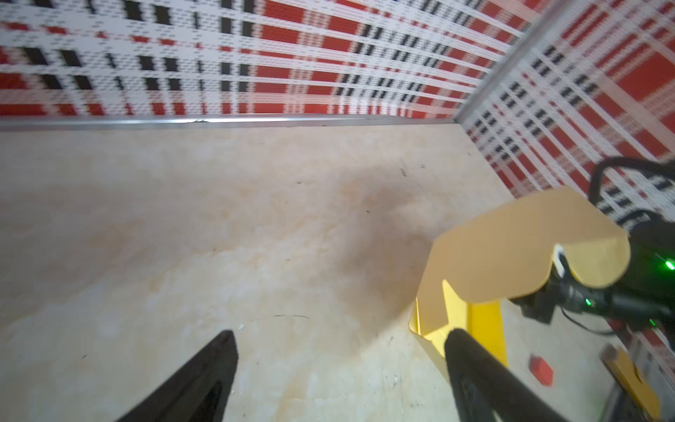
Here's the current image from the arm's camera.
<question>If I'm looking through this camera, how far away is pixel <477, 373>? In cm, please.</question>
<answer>7.5 centimeters.</answer>
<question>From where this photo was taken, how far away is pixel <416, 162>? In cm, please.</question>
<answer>61.1 centimeters.</answer>
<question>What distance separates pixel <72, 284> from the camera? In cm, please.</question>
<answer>25.6 centimeters.</answer>
